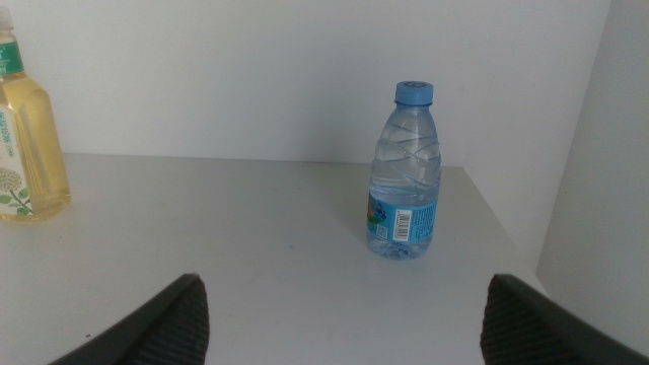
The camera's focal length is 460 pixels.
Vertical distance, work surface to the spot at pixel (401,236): 0.034 meters
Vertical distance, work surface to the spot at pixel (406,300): 0.000 meters
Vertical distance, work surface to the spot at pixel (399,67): 0.146 meters
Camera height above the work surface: 0.258 meters
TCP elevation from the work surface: 0.180 meters
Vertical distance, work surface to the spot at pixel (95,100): 0.081 meters
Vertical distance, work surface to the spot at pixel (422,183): 0.088 meters
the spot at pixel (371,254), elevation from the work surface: 0.000 meters
